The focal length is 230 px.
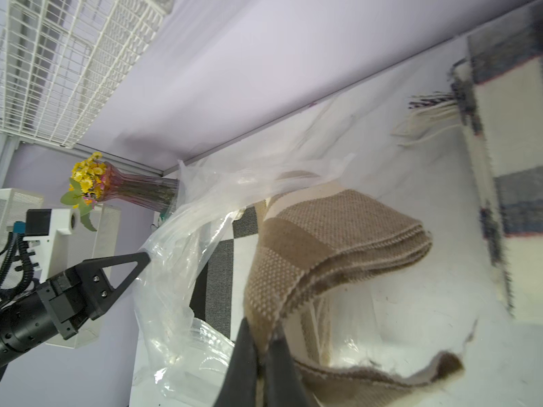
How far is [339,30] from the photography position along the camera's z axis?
0.33 metres

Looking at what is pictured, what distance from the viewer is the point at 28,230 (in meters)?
0.27

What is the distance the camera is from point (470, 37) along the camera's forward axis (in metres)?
0.23

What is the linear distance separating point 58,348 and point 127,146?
53.4cm

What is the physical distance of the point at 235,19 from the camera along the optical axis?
305 millimetres

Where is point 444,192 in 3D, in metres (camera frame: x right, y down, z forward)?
(0.210, -0.013, 0.292)

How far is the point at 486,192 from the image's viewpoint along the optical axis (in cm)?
23.1

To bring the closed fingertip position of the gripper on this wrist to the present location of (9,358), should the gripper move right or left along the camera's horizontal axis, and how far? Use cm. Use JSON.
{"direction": "left", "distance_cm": 30.2}

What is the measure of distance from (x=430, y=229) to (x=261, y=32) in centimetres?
33.5

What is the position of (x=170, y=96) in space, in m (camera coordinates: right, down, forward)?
(-0.207, -0.202, 0.449)

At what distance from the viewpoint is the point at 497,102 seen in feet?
0.71

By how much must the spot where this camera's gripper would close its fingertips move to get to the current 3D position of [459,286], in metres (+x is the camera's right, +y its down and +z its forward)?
(0.214, 0.037, 0.172)

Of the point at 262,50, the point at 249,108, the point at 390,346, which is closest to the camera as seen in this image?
the point at 390,346

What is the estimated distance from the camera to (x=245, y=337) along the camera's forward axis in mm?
80

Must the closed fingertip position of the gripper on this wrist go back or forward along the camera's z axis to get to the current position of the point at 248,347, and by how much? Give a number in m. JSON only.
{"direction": "back", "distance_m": 0.021}

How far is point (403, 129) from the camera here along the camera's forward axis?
331mm

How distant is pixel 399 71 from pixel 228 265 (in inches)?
16.35

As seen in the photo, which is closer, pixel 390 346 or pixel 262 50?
pixel 390 346

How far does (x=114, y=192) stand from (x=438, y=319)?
0.63m

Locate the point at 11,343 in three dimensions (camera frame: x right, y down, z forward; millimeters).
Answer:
(-300, 150, 246)

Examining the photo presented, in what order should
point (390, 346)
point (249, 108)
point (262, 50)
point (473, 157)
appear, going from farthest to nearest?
point (249, 108), point (262, 50), point (390, 346), point (473, 157)

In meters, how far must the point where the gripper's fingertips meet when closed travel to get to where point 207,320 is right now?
0.41

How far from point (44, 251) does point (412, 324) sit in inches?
18.17

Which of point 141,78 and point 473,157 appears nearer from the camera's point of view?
point 473,157

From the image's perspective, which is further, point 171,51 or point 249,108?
point 249,108

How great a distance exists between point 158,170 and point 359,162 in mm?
709

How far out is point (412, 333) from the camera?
11.21 inches
